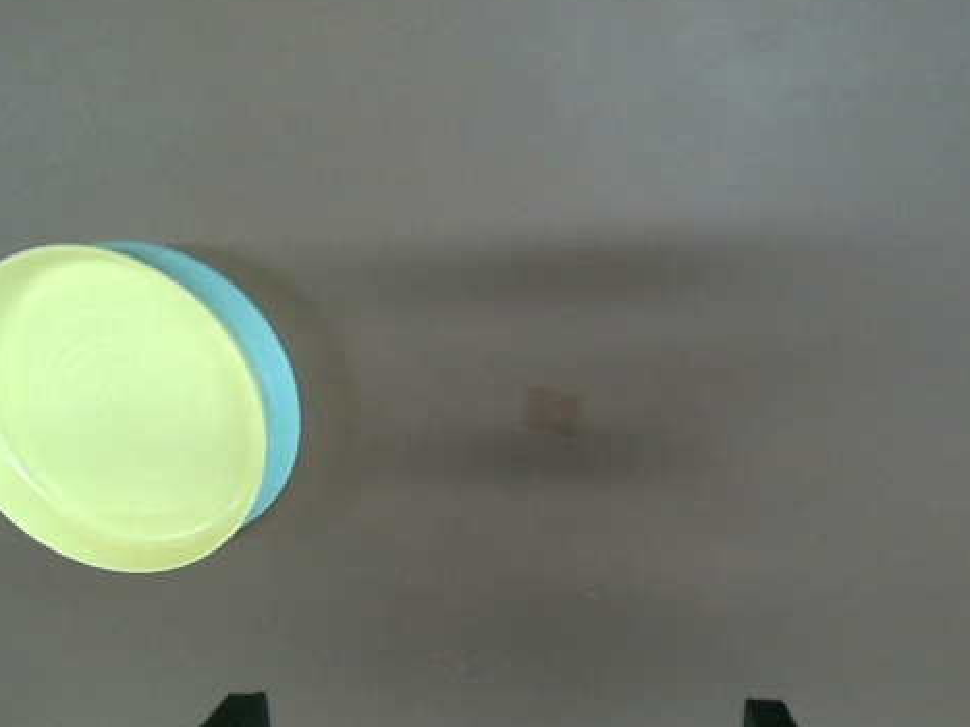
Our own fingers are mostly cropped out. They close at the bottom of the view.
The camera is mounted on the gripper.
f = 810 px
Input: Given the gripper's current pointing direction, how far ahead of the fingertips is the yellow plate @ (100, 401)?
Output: about 0.299 metres
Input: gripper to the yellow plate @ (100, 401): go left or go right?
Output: left
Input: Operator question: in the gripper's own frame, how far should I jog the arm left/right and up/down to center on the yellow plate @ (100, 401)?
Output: left by 0.251 metres / up by 0.036 metres
